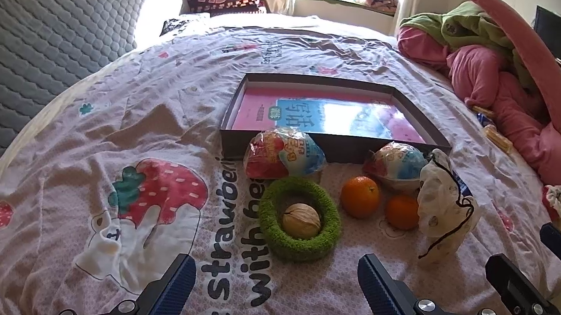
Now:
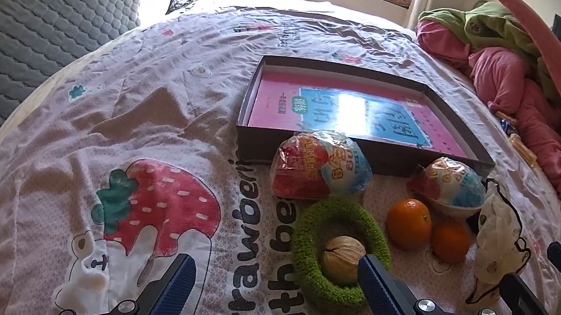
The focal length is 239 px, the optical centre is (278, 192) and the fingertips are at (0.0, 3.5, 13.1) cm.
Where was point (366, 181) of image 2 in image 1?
[319, 164]
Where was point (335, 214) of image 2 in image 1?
[291, 187]
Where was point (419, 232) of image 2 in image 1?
[367, 201]
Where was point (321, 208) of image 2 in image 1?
[280, 183]
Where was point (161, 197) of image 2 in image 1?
[163, 183]
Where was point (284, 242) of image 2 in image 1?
[255, 211]
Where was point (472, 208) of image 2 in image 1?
[414, 179]
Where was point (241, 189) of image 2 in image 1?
[223, 176]
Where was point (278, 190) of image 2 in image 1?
[250, 173]
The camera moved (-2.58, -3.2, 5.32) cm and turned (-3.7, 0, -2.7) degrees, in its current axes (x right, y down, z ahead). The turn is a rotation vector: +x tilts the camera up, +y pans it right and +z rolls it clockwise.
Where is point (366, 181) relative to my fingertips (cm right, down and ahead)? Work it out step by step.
Same point in image 1: (319, 164)
Lens distortion: too large to triangulate
Depth ≈ 16.8 cm
Right of the camera ≈ 6.5 cm
Down from the camera ≈ -0.8 cm
Offset = (right, down, depth) - fingertips = (6.5, -0.8, 16.8) - (0.0, 3.5, 13.1) = (6.5, -4.3, 3.7) cm
Between the fingers? no
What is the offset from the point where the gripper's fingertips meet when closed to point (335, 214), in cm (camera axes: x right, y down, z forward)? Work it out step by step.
Same point in image 1: (291, 187)
Lens distortion: small
With the camera's turn undone = (291, 187) rotated by (3.7, 0, 2.7) degrees = (292, 172)
Shift in x = 292 - 335 = -43 px
Pixels from centre = 292 - 278 = 14 px
Depth = (focal length · move right - pixels from centre · move ahead) / shift = (239 · (-2.58) - 14 · 5.32) / (-43) = (-616.62 - 74.48) / (-43) = -691.1 / (-43) = 16.1 cm
Right of the camera = (x - centre x) · depth / focal length = (335 - 278) · 16.1 / 239 = 3.8 cm
Down from the camera = (y - centre y) · depth / focal length = (214 - 192) · 16.1 / 239 = 1.5 cm
Offset = (right, down, depth) - fingertips = (3.8, 1.5, 16.1) - (0.0, 3.5, 13.1) = (3.8, -2.0, 3.0) cm
Between the fingers? no
